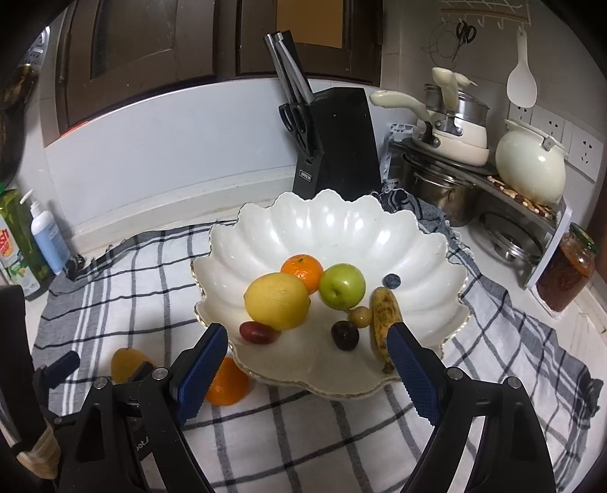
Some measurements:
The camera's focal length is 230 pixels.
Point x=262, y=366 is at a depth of 15.1 cm.
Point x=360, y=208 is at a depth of 33.2 cm.
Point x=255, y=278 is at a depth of 28.2 cm.
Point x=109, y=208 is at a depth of 33.3 cm.
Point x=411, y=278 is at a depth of 27.6 cm.
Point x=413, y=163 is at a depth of 41.4 cm.
